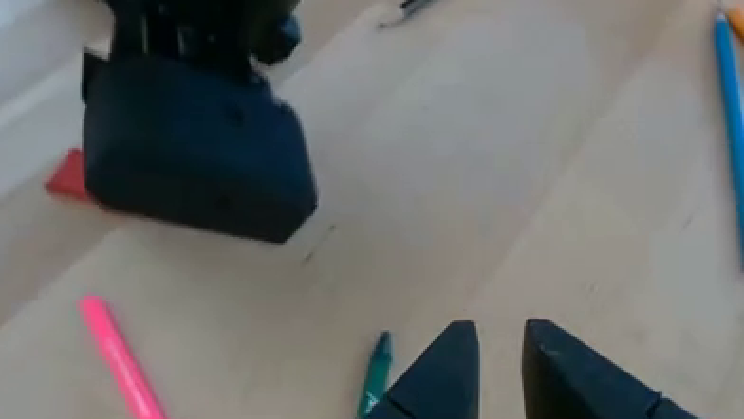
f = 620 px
Sweeping sideways from the photo's centre, which direction gets you to the pink pen at pixel 97,315 before you hit the edge, left or right?
Options: right | left
=> left
If you spun the picture half a turn, which of the blue pen at pixel 729,82 or the green pen at pixel 380,359 would sit higher in the frame?
Options: the blue pen | the green pen
=> the green pen
With y pointing up, when moving the mouse from the blue pen at pixel 729,82 to the pink pen at pixel 97,315, is the vertical offset negative or positive?
Options: negative | positive
=> negative
In this photo, which way should my eyes move to go from the blue pen at pixel 729,82 to the green pen at pixel 380,359, right or left?
Options: left | right
=> left
Would the blue pen at pixel 729,82 sit on the right once the photo is rotated through 180 degrees?
Options: no | yes
=> no
From the viewpoint of someone looking out from the camera, is the pink pen at pixel 97,315 on their left or right?
Options: left | right
=> left
